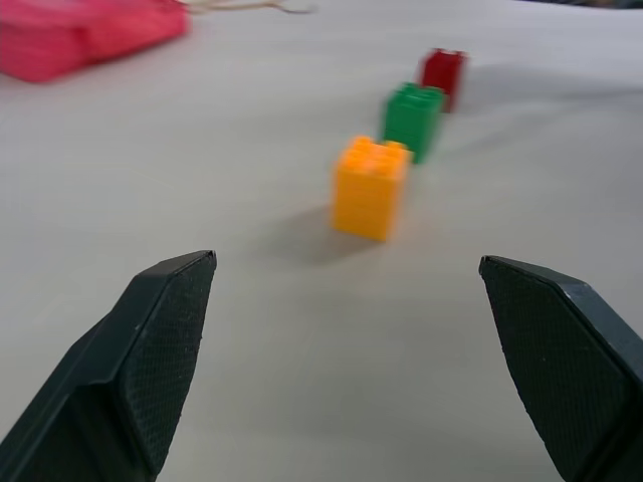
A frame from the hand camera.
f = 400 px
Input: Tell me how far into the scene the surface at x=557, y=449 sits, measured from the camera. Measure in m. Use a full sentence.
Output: The surface at x=557, y=449 has a depth from the camera of 0.070 metres.
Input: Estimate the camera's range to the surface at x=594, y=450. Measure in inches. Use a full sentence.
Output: Relative to the camera, the surface at x=594, y=450 sits at a depth of 2.5 inches.
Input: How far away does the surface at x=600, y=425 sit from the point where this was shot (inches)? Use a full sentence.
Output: The estimated depth of the surface at x=600, y=425 from the camera is 2.4 inches.
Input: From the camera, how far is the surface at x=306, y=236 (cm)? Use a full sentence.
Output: Looking through the camera, the surface at x=306, y=236 is about 20.8 centimetres away.
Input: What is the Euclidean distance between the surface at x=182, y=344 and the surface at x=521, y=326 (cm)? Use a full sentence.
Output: Measured in 3D, the distance from the surface at x=182, y=344 to the surface at x=521, y=326 is 7.0 centimetres.
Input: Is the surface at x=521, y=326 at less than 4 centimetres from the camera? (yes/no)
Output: No.
